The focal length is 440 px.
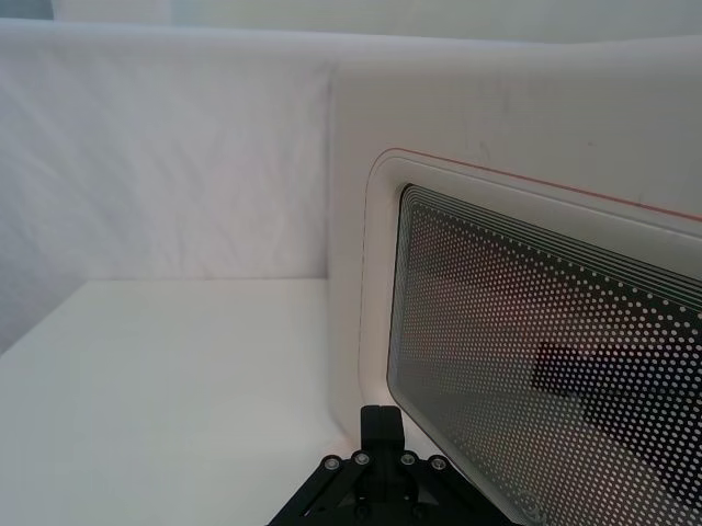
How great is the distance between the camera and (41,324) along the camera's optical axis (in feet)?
1.482

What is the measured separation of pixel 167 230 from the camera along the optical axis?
542 mm

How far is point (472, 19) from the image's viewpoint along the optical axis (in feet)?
1.912

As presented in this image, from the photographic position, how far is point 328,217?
562 millimetres

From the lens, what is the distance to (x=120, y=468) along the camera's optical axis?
0.966ft

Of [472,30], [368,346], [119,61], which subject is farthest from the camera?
[472,30]

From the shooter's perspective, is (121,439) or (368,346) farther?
(121,439)

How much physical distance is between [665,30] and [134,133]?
0.739m

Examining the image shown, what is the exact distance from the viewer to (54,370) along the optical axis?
38.3 centimetres

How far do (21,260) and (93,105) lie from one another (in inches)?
8.74

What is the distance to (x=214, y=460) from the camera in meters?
0.304

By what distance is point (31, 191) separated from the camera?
50.4 cm

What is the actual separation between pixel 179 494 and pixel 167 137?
14.96 inches

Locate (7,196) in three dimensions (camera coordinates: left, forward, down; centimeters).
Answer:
(40.6, 50.4, -7.8)

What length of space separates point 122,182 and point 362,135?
0.398 m

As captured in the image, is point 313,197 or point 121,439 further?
point 313,197

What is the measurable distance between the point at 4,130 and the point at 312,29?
0.374m

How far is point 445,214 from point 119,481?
272mm

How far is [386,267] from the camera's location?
0.254 meters

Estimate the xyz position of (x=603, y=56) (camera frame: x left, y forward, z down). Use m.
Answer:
(-0.069, 0.119, -0.057)

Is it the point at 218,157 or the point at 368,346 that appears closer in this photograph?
the point at 368,346

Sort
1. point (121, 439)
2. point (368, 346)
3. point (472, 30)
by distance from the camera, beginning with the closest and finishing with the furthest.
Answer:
point (368, 346) < point (121, 439) < point (472, 30)

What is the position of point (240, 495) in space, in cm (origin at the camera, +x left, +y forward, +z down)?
(7.4, 28.0, 15.1)
